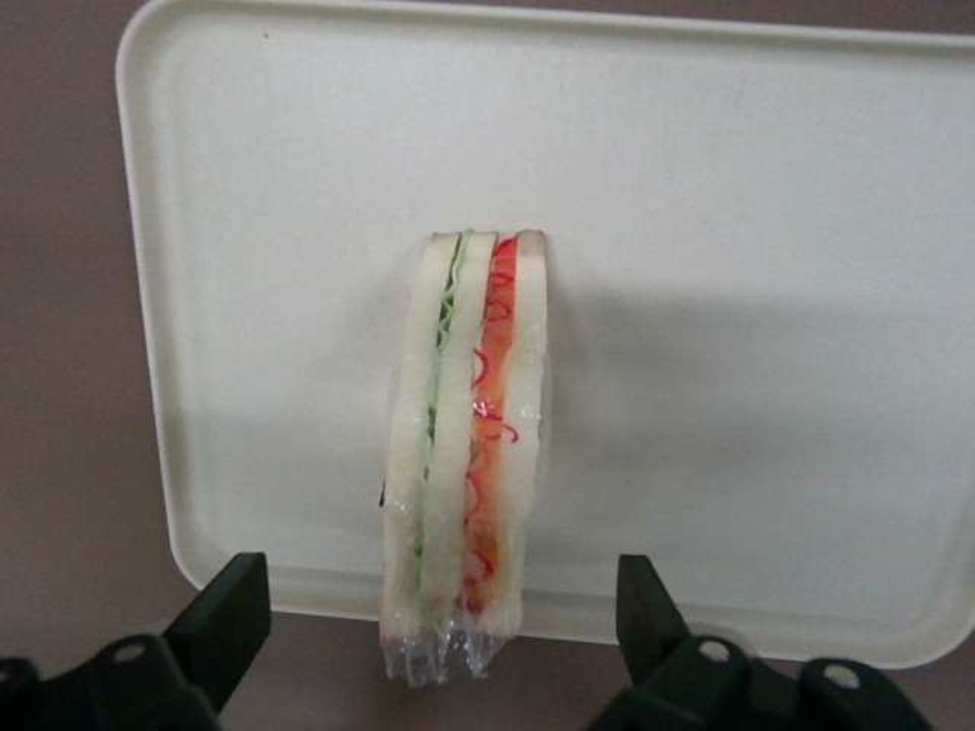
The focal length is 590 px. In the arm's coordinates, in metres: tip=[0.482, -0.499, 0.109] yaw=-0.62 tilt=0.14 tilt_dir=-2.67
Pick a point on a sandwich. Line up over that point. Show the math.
Sandwich: pixel (465, 442)
Spot straight below the gripper: (453, 534)
Offset right in the image ≈ 0.002 m
Offset up in the image ≈ 0.023 m
Image right, in the arm's axes = (cos(yaw), sin(yaw)) = (cos(-0.62), sin(-0.62)) = (0.814, -0.581)
Image up, in the arm's axes = (-sin(yaw), cos(yaw)) = (0.581, 0.814)
Move = offset right · image right + offset up · image up = 0.002 · (0.814, -0.581) + 0.023 · (0.581, 0.814) = (0.015, 0.018) m
Target = tip + move = (0.482, -0.499) + (0.015, 0.018) = (0.497, -0.481) m
Length of the move = √(0.015² + 0.018²) = 0.023 m
Lined up already (within 0.02 m)? 0.023 ≥ 0.02, so no
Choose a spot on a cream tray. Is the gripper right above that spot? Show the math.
Cream tray: pixel (732, 213)
Spot straight below the gripper: (453, 534)
Offset right in the image ≈ 0.103 m
Offset up in the image ≈ 0.090 m
Image right, in the arm's axes = (cos(yaw), sin(yaw)) = (cos(-0.62), sin(-0.62)) = (0.814, -0.581)
Image up, in the arm's axes = (-sin(yaw), cos(yaw)) = (0.581, 0.814)
Move = offset right · image right + offset up · image up = 0.103 · (0.814, -0.581) + 0.090 · (0.581, 0.814) = (0.136, 0.013) m
Target = tip + move = (0.482, -0.499) + (0.136, 0.013) = (0.618, -0.486) m
Length of the move = √(0.136² + 0.013²) = 0.137 m
Lined up (within 0.02 m)? 0.137 ≥ 0.02, so no
